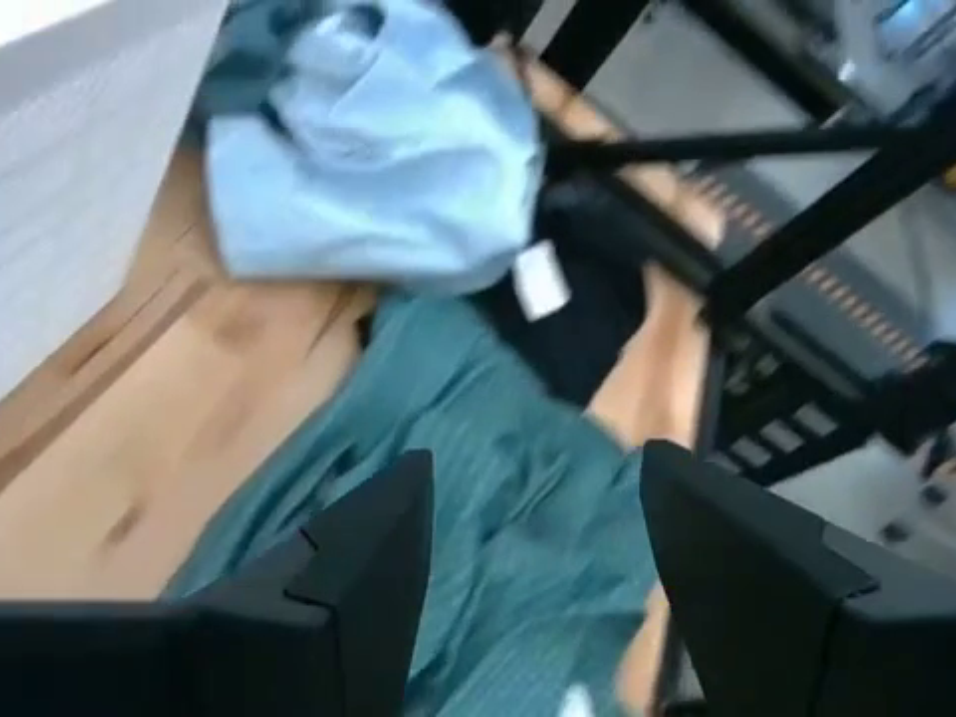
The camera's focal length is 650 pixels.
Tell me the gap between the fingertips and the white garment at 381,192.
Close to 332 mm.
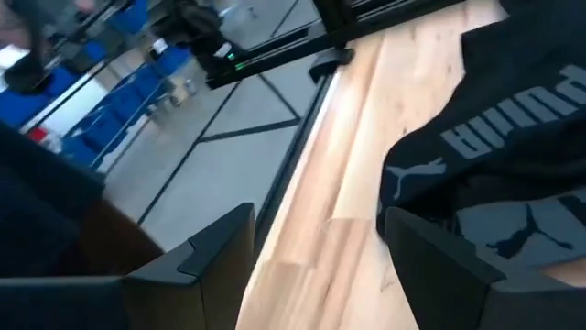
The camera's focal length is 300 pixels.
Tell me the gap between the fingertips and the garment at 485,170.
Close to 95 mm.
